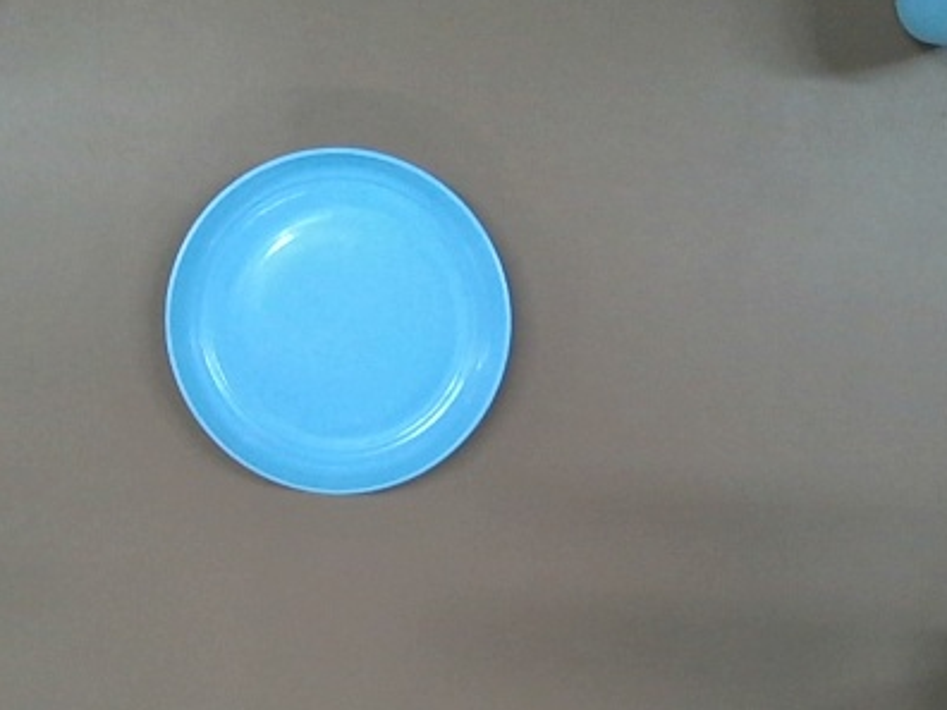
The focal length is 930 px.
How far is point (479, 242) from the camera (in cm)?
53.0
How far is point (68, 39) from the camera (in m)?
0.521
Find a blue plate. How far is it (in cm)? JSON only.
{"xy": [338, 302], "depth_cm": 54.7}
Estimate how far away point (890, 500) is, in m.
0.581
